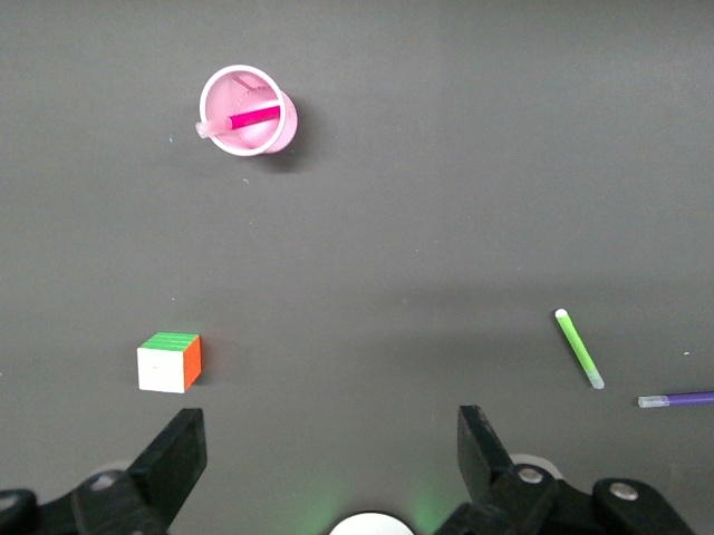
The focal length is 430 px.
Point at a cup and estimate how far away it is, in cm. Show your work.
Location: (239, 89)
Endpoints: (210, 78), (281, 149)
Apparent size = √((281 - 210)² + (149 - 78)²) = 100 px
Physical size ≈ 11.4 cm
Depth = focal length · physical size / apparent size = 430 · 11.4 / 100 = 49.0 cm
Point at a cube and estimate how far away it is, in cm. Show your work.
Location: (170, 357)
Endpoints: (169, 332), (169, 391)
Apparent size = 391 - 332 = 59 px
Physical size ≈ 8.2 cm
Depth = focal length · physical size / apparent size = 430 · 8.2 / 59 = 59.8 cm
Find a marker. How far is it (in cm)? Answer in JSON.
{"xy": [561, 314], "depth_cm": 58.5}
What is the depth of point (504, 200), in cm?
56.0
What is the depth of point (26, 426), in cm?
66.3
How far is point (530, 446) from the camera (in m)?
0.642
